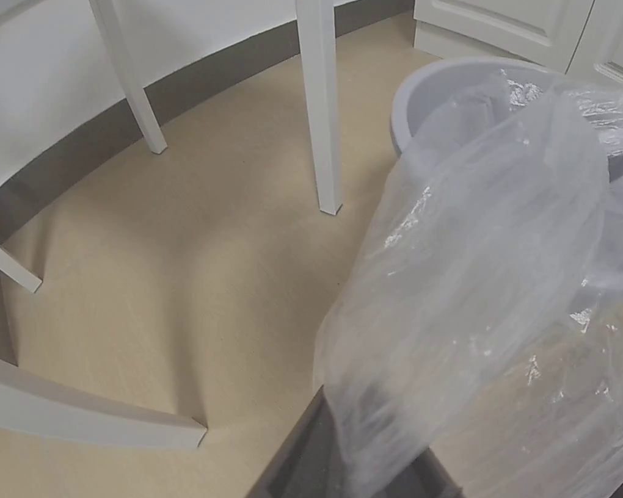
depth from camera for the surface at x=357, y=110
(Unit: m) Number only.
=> 0.579
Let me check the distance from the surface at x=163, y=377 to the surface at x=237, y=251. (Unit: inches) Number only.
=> 7.2
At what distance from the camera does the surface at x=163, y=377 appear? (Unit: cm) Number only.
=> 34.5
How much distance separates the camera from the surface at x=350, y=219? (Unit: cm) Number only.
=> 43.7
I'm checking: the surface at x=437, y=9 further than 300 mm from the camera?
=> Yep.
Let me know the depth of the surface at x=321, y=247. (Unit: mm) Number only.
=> 417
